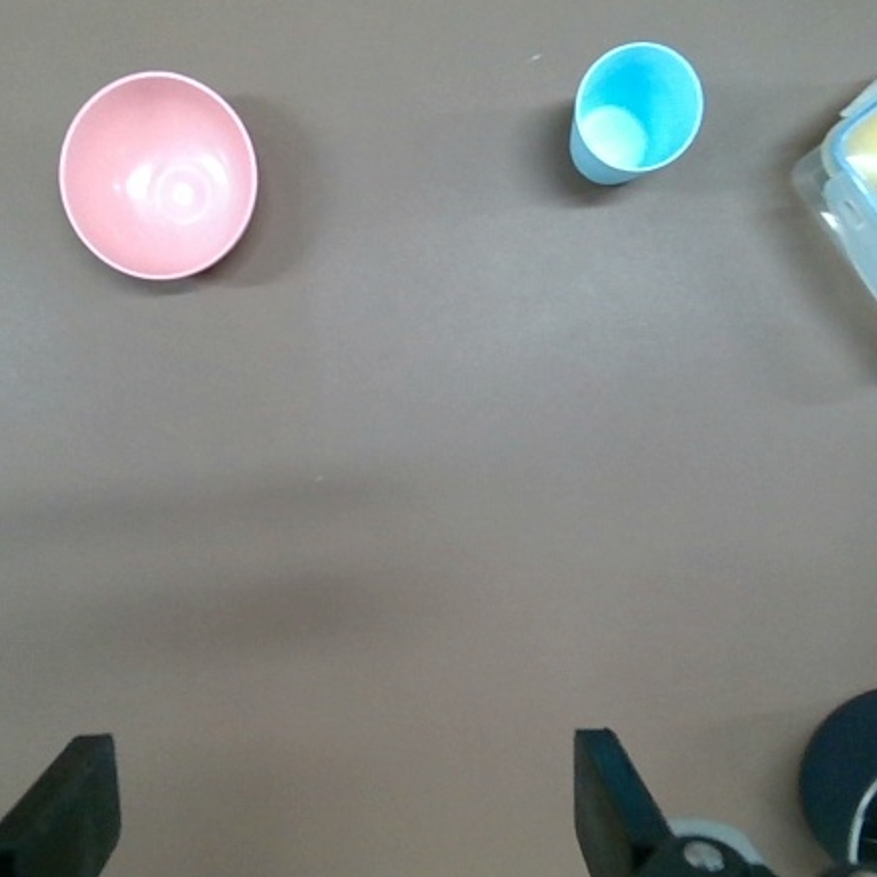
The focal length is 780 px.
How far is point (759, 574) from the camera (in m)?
0.59
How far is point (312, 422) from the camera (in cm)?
59.1
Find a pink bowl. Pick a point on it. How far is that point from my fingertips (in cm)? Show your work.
Where the fingertips would meet: at (349, 741), depth: about 16.4 cm
Pink bowl: at (157, 153), depth: about 56.1 cm
Ahead = object depth - fingertip depth = 56.1 - 16.4 = 39.7 cm
Right of the fingertips: about -16.5 cm
Down from the fingertips: about -28.1 cm
Total distance = sqrt(ahead^2 + right^2 + down^2) = sqrt(39.7^2 + (-16.5)^2 + (-28.1)^2) = 51.4 cm
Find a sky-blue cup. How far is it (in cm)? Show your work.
Pixel: (639, 105)
Edge pixels: (637, 43), (637, 175)
Size in pixels = 175 - 43 = 132 px
True size: about 9.1 cm
Depth = focal length * true size / size in pixels = 780 * 9.1 / 132 = 53.8 cm
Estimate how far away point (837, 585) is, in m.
0.59
